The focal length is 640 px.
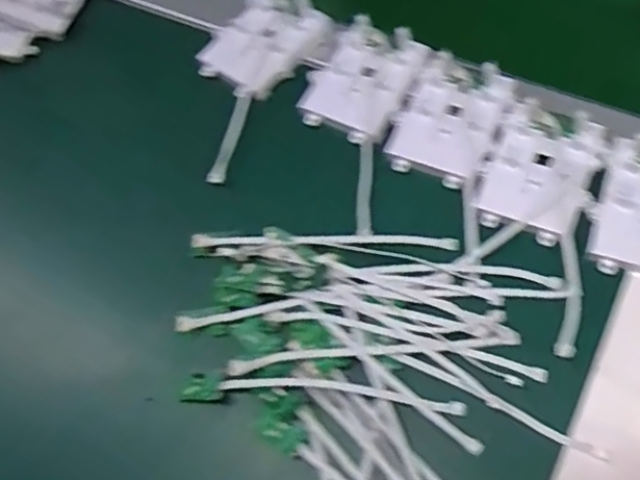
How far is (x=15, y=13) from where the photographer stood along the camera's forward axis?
0.521 meters

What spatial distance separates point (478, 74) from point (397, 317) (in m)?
0.170

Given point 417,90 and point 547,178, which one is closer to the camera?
point 547,178

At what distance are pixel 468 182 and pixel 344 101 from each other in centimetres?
10.6

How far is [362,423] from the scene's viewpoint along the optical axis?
1.182ft

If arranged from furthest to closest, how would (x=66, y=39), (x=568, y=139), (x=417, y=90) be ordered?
1. (x=66, y=39)
2. (x=417, y=90)
3. (x=568, y=139)

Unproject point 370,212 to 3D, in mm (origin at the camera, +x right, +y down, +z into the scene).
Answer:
(33, -17, 406)

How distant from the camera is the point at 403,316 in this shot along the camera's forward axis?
1.223 ft

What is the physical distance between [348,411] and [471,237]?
0.397ft

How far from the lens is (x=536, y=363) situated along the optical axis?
1.142ft

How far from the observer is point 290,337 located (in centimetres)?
38.5

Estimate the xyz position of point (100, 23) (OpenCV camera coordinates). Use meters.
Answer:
(-0.174, -0.177, 0.541)

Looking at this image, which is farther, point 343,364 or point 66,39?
point 66,39

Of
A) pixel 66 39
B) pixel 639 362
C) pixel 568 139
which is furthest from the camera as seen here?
pixel 66 39

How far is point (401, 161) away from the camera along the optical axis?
0.411m

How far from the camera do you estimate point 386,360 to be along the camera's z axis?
0.365m

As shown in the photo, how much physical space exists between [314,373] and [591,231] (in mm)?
178

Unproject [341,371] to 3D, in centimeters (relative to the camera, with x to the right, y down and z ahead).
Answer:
(1.4, 7.2, 37.0)

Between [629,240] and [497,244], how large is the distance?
76 millimetres

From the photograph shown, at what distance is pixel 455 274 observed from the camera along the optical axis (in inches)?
14.90

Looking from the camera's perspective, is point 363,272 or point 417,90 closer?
point 363,272

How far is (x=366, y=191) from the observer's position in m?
0.412

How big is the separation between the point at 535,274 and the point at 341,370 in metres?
0.123
